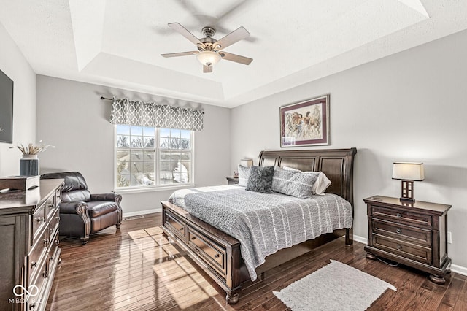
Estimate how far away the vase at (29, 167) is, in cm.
227.3
